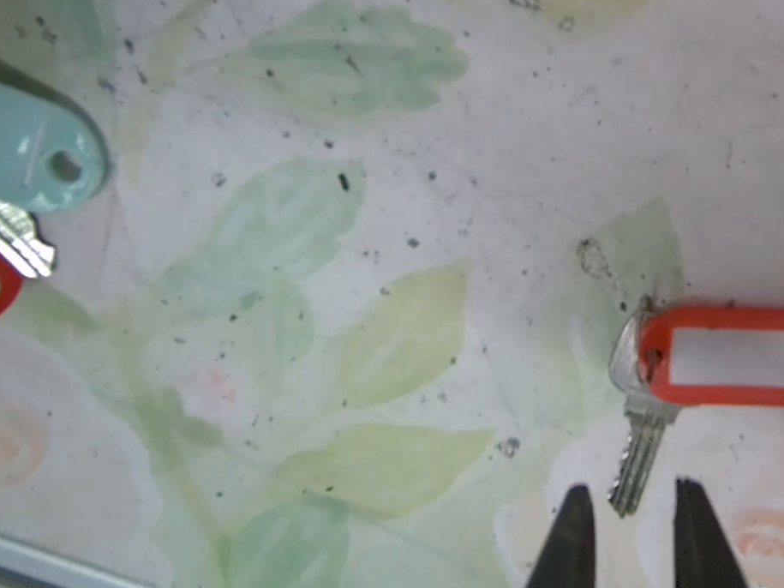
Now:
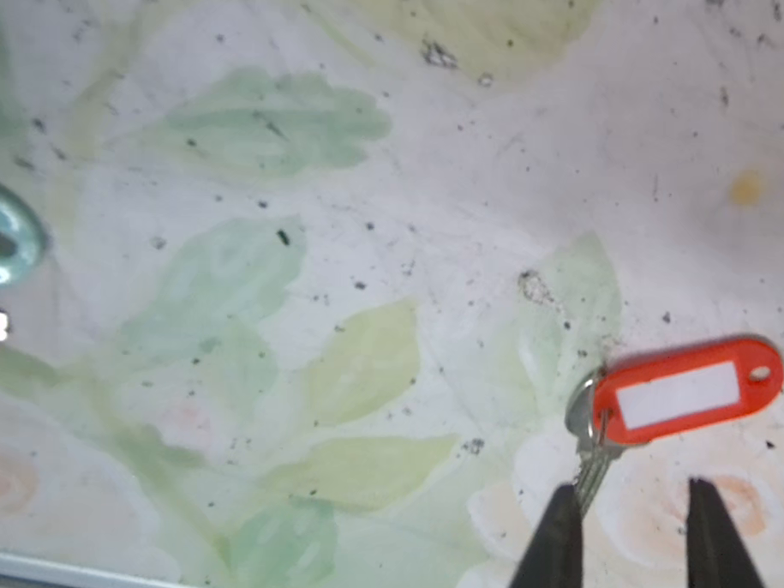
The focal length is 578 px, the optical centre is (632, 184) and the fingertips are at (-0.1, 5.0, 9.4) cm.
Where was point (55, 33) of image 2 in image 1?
out of view
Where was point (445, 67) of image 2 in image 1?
[528, 8]
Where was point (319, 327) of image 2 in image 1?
[364, 288]
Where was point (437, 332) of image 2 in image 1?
[485, 303]
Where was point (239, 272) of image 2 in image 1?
[293, 218]
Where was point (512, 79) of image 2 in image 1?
[593, 24]
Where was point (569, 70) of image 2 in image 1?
[650, 18]
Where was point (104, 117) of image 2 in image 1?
[192, 40]
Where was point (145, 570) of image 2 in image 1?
[136, 571]
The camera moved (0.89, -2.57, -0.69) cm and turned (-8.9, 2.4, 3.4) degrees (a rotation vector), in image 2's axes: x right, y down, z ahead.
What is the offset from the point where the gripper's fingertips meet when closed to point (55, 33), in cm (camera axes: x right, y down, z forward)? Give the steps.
Same point in image 1: out of view, so can't triangulate
Depth by eye ~ 10.4 cm
Right of the camera = (x - centre x) * depth / focal length = (55 - 632) * 10.4 / 578 = -10.4 cm
Down from the camera = (y - centre y) * depth / focal length = (33 - 184) * 10.4 / 578 = -2.7 cm
From the fingertips = (right, down, depth) - fingertips = (-10.4, -2.7, 10.4) - (-0.1, 5.0, 9.4) = (-10.3, -7.7, 1.0) cm
Between the fingers? no
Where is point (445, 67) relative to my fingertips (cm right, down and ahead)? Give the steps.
Same point in image 1: (528, 8)
Lens distortion: small
With the camera's turn undone = (528, 8) rotated by (8.9, -2.4, -3.4) degrees = (482, -90)
Shift in y = -90 - 67 = -157 px
Pixels from centre = -90 - 184 = -274 px
Depth = (focal length * move down - pixels from centre * move ahead) / shift = (578 * (-2.57) - (-274) * (-0.69)) / (-157) = (-1485.46 - 189.06) / (-157) = -1674.52 / (-157) = 10.7 cm
Right of the camera ~ -3.5 cm
Down from the camera ~ -2.0 cm
From the fingertips = (right, down, depth) - fingertips = (-3.5, -2.0, 10.7) - (-0.1, 5.0, 9.4) = (-3.4, -7.0, 1.3) cm
Between the fingers? no
